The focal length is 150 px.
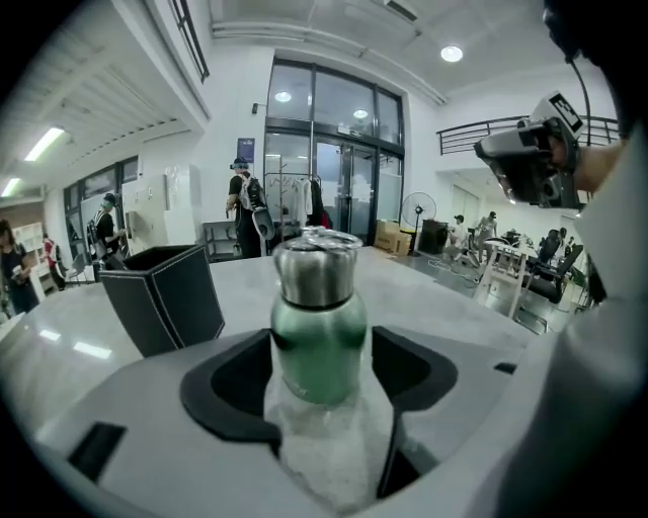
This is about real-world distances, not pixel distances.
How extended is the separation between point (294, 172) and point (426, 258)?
11.164 ft

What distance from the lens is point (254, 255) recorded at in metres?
2.103

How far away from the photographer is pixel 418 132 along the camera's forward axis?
3.163 metres

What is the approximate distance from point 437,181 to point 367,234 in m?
3.083

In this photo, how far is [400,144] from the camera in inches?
134.00

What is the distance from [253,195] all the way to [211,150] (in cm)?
137.9

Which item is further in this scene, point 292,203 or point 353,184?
point 353,184

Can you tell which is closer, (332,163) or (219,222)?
(219,222)

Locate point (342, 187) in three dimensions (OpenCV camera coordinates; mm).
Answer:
(455, -1539, 3243)

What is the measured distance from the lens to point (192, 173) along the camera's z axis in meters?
1.770

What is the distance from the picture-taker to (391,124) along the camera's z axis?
10.473ft

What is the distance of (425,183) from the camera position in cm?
372.2

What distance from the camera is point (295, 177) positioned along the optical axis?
2.608 metres

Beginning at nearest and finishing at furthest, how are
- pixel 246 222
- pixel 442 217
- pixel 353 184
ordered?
pixel 246 222 < pixel 353 184 < pixel 442 217

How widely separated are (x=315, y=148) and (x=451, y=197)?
5.009m

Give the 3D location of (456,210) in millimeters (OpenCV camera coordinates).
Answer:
(5099, -1729, 4616)

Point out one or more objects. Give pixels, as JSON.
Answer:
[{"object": "travel cup", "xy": [321, 349]}, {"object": "steel lid", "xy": [319, 270]}]

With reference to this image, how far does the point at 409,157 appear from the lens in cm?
337.5
